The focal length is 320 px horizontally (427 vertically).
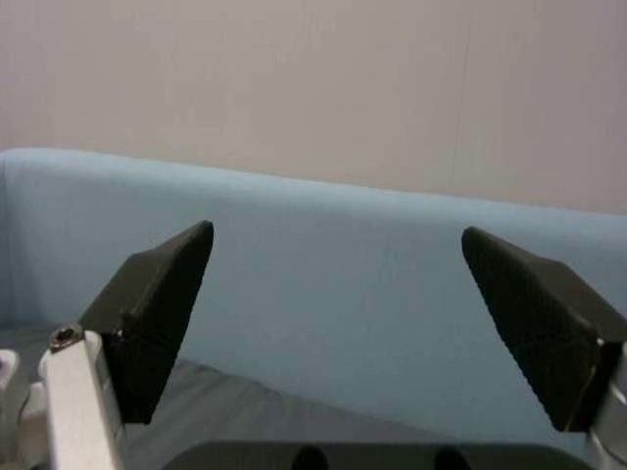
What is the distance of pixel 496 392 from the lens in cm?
61.1

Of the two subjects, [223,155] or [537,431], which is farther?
[223,155]

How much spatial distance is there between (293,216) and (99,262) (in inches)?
22.91

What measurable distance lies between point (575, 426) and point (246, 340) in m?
0.713

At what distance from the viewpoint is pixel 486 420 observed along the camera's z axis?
622mm

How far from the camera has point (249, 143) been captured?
2.662ft

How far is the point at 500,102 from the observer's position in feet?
2.162

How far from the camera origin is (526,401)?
0.598 metres

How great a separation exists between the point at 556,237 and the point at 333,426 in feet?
1.581

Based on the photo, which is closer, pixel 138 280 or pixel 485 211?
pixel 138 280

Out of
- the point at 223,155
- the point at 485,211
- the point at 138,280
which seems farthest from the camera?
the point at 223,155

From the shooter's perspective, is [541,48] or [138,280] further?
[541,48]

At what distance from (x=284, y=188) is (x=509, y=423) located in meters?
0.574

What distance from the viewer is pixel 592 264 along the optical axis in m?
0.540

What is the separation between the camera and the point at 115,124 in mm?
898

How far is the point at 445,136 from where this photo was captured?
0.700m

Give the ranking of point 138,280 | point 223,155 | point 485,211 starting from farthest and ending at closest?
point 223,155, point 485,211, point 138,280

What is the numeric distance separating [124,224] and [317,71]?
1.891 feet

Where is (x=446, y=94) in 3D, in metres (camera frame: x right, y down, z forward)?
(0.294, -0.235, 0.682)

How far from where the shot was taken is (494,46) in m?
0.638

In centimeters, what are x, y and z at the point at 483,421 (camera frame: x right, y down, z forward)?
(34.2, 26.9, 62.4)

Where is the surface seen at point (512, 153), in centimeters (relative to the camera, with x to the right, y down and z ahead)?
(43.2, -13.8, 67.2)

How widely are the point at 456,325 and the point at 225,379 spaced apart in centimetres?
49.8
